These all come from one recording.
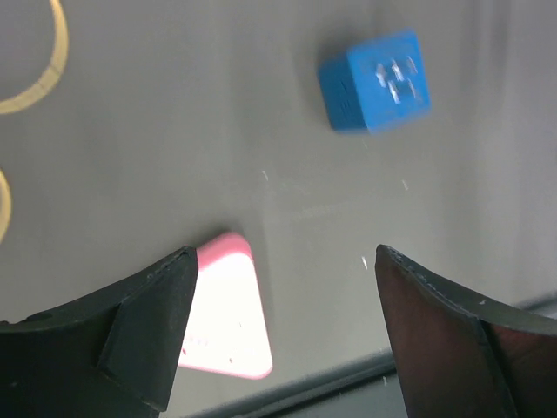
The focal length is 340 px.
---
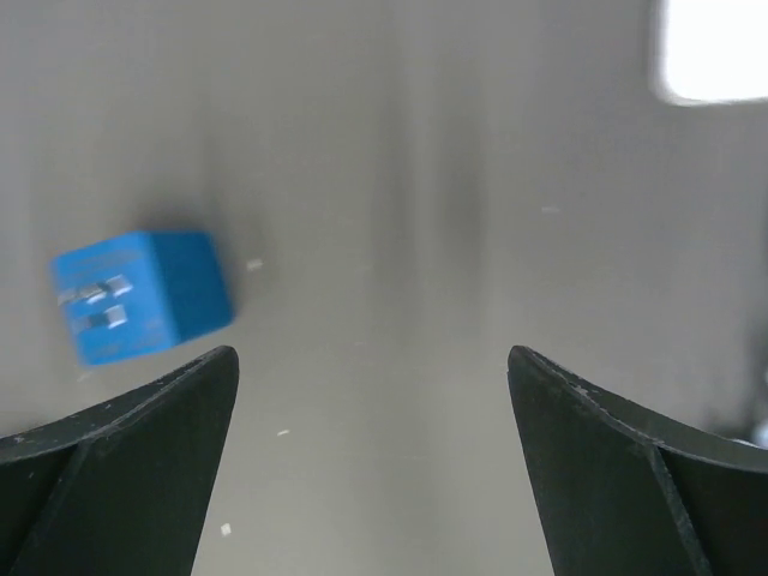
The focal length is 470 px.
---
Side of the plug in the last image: left.
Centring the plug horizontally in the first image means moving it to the left.
